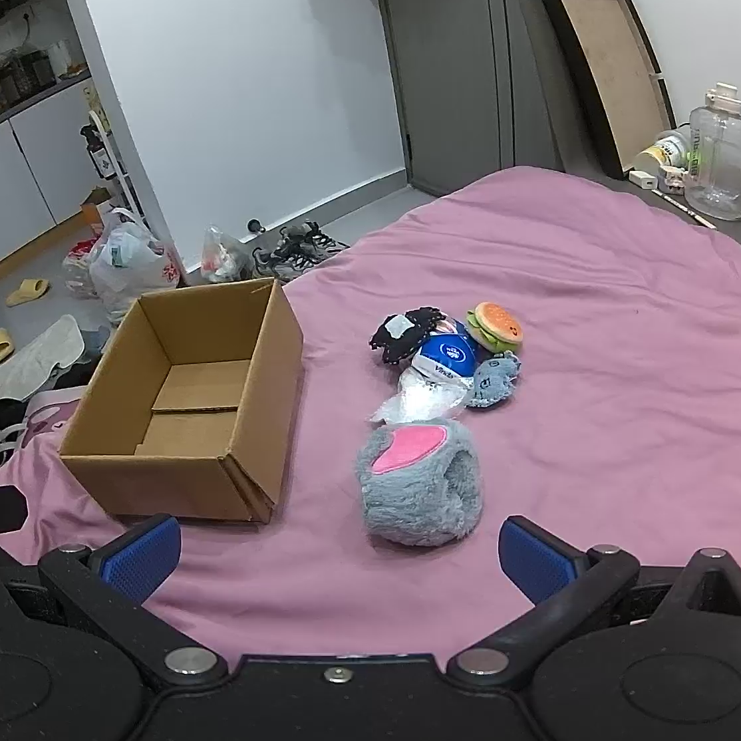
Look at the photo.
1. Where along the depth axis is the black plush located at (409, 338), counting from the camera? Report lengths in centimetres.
~41.8 cm.
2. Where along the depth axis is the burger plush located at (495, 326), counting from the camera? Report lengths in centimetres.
~41.4 cm.
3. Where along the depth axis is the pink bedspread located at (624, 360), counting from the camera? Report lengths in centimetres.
~39.6 cm.
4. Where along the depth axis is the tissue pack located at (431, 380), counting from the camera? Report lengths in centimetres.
~41.6 cm.
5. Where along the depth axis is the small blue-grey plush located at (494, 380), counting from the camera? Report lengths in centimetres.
~39.8 cm.
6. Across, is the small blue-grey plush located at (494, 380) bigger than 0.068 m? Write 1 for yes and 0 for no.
0
